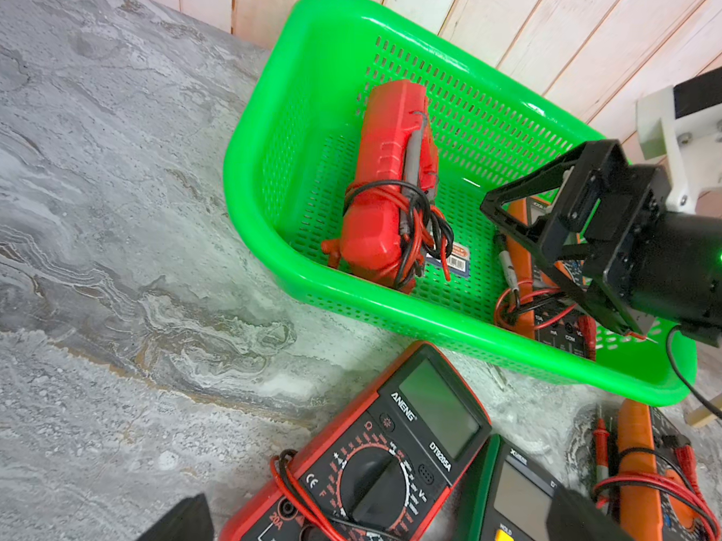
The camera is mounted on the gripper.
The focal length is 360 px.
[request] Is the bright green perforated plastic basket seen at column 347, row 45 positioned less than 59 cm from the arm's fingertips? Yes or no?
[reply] yes
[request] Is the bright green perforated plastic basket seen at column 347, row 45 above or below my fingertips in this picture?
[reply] above
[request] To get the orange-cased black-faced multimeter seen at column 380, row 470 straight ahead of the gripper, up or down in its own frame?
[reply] down
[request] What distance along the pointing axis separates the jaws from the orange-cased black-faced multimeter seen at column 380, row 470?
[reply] 0.093 m
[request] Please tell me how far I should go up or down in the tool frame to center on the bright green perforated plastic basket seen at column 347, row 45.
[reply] up: 0.133 m
